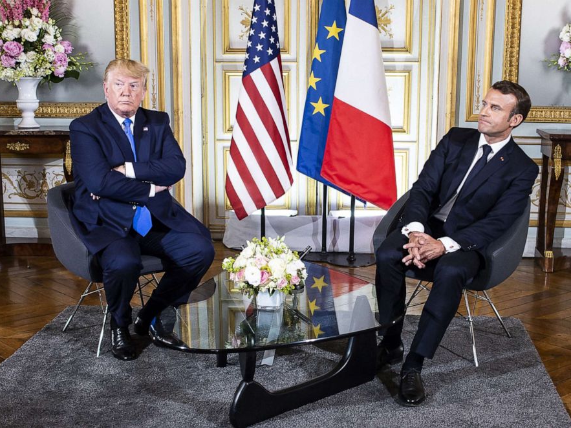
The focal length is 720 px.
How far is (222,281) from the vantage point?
329 cm

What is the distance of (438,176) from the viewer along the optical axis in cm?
353

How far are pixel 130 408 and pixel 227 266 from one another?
0.68 meters

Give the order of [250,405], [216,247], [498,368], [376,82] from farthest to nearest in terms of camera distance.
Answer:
[216,247] > [376,82] > [498,368] > [250,405]

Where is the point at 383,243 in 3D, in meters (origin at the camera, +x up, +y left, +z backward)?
(-0.14, -0.46, -3.38)

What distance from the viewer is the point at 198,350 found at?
2506 mm

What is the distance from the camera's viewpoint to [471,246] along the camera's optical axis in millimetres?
3220

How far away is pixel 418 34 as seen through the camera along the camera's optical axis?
5.44m

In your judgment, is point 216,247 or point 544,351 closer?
point 544,351

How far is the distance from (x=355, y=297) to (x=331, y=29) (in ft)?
7.81

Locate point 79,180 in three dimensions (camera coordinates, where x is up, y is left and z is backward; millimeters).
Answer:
(166, 1007, -3501)

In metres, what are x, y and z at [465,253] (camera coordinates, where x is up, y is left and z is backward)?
(-0.18, -0.80, -3.20)

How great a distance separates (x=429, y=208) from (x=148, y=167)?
54.9 inches

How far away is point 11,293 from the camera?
14.2ft

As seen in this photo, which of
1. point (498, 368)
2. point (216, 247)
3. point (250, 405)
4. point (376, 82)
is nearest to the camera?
point (250, 405)

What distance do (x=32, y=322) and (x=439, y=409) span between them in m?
2.21

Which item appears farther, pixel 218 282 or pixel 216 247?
pixel 216 247

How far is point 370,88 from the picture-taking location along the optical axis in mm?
4676

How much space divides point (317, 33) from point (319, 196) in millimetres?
1453

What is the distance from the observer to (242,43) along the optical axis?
5.55m

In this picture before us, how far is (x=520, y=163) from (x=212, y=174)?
2963mm

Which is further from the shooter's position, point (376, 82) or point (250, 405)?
point (376, 82)

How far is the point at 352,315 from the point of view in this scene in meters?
2.82
